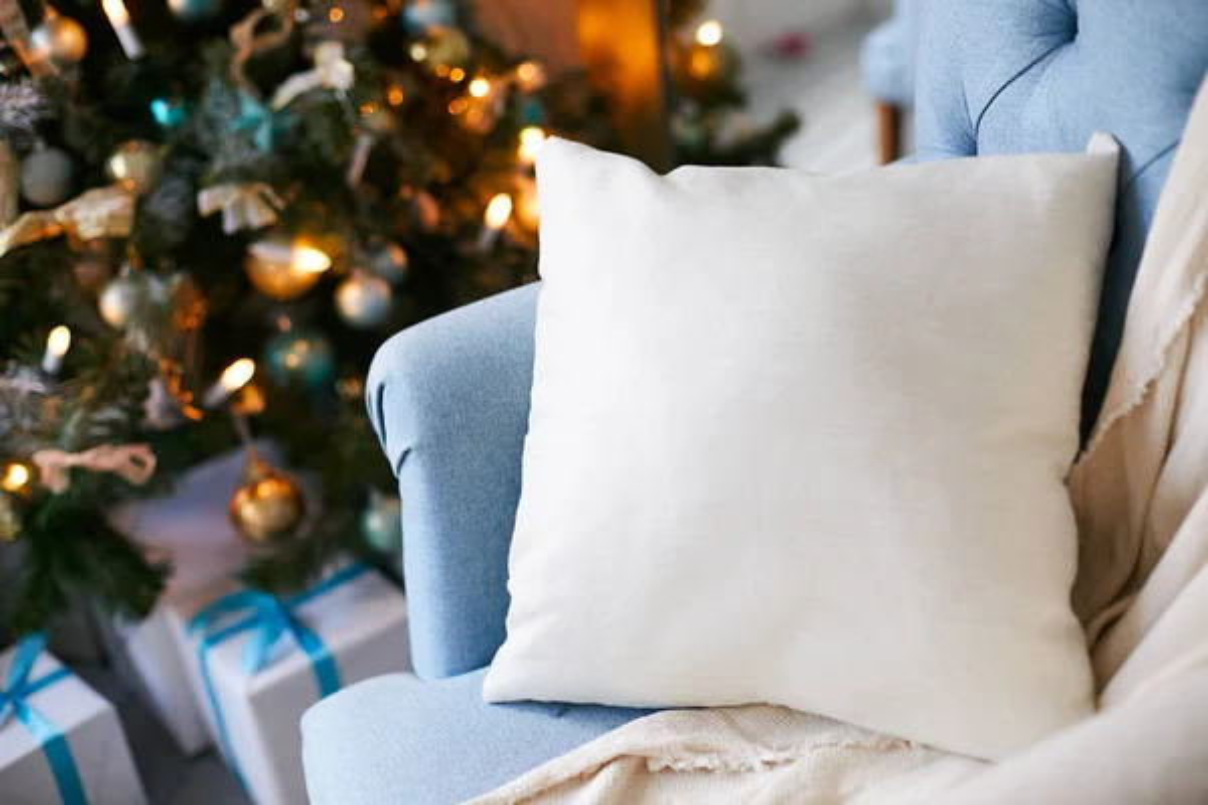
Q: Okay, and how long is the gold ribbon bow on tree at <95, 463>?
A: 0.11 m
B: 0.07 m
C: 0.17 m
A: A
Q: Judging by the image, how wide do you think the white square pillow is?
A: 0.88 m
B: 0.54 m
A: B
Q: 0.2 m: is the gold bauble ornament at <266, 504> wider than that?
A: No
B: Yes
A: A
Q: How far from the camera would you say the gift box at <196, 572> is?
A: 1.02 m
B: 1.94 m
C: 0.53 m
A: B
